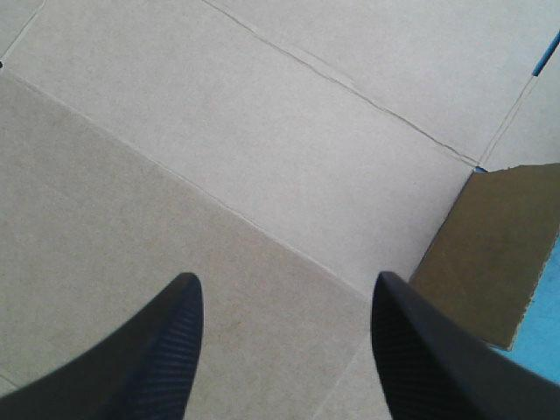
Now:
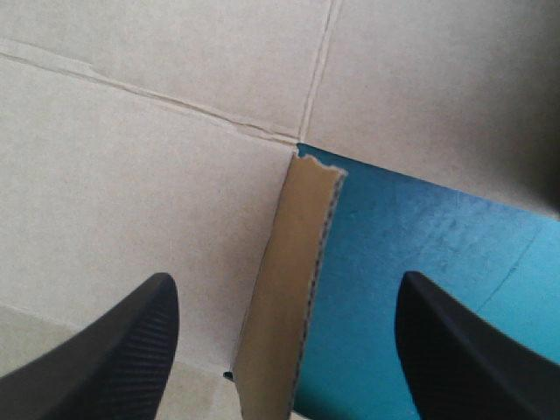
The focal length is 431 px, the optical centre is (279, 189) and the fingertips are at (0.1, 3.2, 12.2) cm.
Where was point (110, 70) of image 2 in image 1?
[364, 87]
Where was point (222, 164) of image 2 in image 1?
[421, 166]
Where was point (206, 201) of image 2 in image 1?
[404, 187]
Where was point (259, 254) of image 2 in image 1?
[433, 232]
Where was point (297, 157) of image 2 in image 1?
[479, 173]
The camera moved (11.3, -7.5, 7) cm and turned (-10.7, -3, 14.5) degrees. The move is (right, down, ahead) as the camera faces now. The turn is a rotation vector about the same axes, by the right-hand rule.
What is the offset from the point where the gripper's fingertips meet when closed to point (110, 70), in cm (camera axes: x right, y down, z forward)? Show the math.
Same point in image 1: (364, 87)
Lens distortion: small
With the camera's turn undone = (364, 87) rotated by (10.7, 3, -14.5) degrees = (353, -27)
Shift in x = 353 − 110 = 243 px
Pixels from centre = 353 − 279 = 74 px
Depth = (focal length × move right − pixels from centre × move ahead) / shift = (431 × 11.3 − 74 × 7) / 243 = (4870.3 − 518) / 243 = 4352.3 / 243 = 17.9 cm
Right of the camera = (x − centre x) × depth / focal length = (110 − 279) × 17.9 / 431 = -7.0 cm
Down from the camera = (y − centre y) × depth / focal length = (70 − 189) × 17.9 / 431 = -4.9 cm
From the fingertips = (right, down, depth) − fingertips = (-7.0, -4.9, 17.9) − (0.1, 3.2, 12.2) = (-7.1, -8.1, 5.7) cm
Between the fingers? no
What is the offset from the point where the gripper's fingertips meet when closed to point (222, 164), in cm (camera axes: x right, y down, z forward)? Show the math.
Same point in image 1: (421, 166)
Lens distortion: small
With the camera's turn undone = (421, 166) rotated by (10.7, 3, -14.5) degrees = (431, 43)
Shift in x = 431 − 222 = 209 px
Pixels from centre = 431 − 279 = 152 px
Depth = (focal length × move right − pixels from centre × move ahead) / shift = (431 × 11.3 − 152 × 7) / 209 = (4870.3 − 1064) / 209 = 3806.3 / 209 = 18.2 cm
Right of the camera = (x − centre x) × depth / focal length = (222 − 279) × 18.2 / 431 = -2.4 cm
Down from the camera = (y − centre y) × depth / focal length = (164 − 189) × 18.2 / 431 = -1.1 cm
From the fingertips = (right, down, depth) − fingertips = (-2.4, -1.1, 18.2) − (0.1, 3.2, 12.2) = (-2.5, -4.3, 6.0) cm
Between the fingers? no
